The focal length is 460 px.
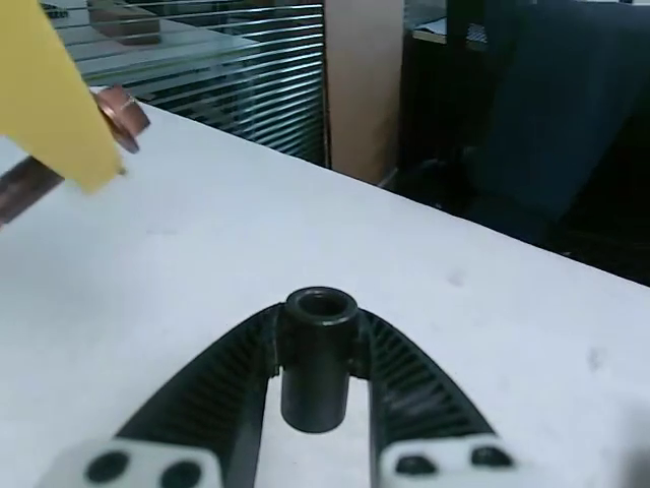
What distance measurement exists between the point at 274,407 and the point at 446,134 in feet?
1.39

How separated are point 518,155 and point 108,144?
1.297 ft

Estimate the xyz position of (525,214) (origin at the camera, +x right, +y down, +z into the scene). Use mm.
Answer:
(182, -30, 443)

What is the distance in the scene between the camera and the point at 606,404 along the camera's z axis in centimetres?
27.6

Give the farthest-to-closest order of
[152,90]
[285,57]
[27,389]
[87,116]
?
[285,57]
[152,90]
[27,389]
[87,116]

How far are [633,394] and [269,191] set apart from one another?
33.7cm

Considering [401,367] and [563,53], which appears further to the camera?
[563,53]

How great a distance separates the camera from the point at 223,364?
10.3 cm

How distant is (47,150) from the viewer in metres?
0.09

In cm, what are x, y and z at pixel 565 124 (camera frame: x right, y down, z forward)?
(19.7, -10.4, 39.7)

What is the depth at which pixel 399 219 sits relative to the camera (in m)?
0.43

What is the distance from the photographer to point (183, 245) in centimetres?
37.0

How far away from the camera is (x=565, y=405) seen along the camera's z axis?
273mm

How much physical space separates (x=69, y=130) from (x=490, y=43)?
43.6cm

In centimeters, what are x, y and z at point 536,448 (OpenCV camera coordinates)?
(10.8, 11.0, 24.8)

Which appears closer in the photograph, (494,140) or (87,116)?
(87,116)

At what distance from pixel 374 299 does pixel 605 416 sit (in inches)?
6.22

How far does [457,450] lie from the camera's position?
3.08 inches

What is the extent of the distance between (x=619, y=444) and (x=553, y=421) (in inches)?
1.41

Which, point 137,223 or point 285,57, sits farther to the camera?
point 285,57

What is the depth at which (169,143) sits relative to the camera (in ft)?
1.73

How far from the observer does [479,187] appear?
0.47 m

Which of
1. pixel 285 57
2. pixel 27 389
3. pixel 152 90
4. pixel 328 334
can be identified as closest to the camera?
pixel 328 334
